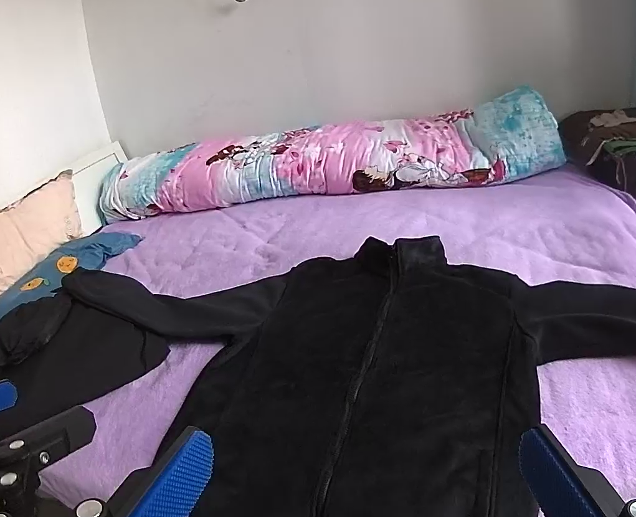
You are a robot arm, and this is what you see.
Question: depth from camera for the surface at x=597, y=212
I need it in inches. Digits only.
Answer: 34.0

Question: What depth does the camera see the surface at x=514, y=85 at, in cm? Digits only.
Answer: 138.5

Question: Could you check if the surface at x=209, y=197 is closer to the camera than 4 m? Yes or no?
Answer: yes

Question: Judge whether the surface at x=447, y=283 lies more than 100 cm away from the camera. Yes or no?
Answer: no

